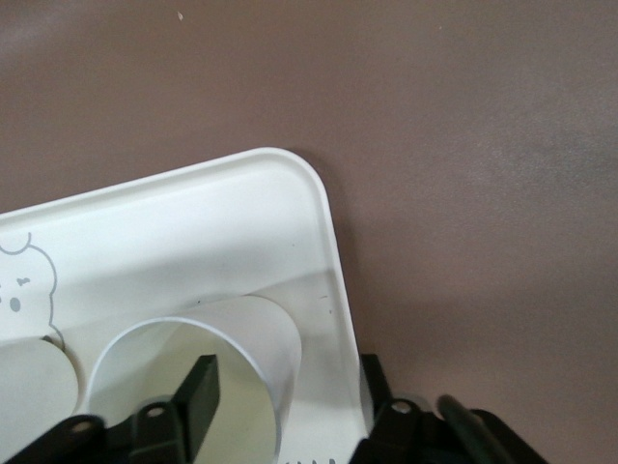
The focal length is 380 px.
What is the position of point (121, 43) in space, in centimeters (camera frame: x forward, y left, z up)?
(22.1, 11.4, 11.3)

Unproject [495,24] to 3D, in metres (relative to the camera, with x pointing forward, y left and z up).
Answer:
(0.183, -0.091, 0.103)

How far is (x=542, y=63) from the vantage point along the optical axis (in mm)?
180

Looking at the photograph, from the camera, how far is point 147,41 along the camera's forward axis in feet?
0.716

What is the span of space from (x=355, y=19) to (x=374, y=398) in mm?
182

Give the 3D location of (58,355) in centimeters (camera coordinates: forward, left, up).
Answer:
(24.0, 16.4, -7.9)

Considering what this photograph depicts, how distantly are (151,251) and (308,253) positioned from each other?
96 millimetres

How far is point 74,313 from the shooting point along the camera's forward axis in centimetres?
23.6

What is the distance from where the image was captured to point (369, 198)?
0.200m

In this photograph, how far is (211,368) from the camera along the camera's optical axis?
0.497 ft

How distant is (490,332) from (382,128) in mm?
120

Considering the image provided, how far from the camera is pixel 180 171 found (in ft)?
0.697

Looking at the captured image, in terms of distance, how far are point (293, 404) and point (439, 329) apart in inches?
3.65

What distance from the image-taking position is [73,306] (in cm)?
23.6

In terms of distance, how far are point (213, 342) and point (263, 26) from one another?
178 millimetres

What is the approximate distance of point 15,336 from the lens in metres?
0.245

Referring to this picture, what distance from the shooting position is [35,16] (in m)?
0.231

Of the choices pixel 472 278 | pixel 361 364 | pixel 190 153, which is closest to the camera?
pixel 361 364

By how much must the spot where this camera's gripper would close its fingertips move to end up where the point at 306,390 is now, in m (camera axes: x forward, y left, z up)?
(0.046, -0.008, -0.029)

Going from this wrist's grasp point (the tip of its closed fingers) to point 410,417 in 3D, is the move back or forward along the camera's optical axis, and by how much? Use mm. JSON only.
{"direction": "back", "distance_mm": 56}

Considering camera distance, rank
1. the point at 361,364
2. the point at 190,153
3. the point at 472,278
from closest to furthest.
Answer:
the point at 361,364, the point at 472,278, the point at 190,153

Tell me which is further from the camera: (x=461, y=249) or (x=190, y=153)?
(x=190, y=153)

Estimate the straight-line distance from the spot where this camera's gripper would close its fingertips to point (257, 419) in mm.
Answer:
40

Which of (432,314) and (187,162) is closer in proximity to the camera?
(432,314)

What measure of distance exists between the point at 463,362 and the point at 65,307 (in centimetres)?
24.2

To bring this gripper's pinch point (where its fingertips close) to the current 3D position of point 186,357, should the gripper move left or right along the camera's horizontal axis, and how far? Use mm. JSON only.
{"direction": "left", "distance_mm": 56}
